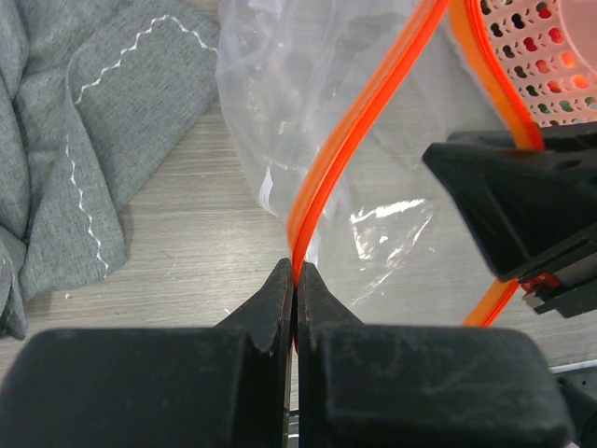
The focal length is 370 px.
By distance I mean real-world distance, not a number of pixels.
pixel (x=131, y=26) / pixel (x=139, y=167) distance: 11.3 centimeters
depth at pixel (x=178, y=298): 35.3 centimeters
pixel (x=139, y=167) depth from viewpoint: 31.3 centimeters
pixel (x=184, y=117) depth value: 31.3 centimeters
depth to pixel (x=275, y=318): 8.6 centimeters
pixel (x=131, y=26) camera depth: 29.4 centimeters
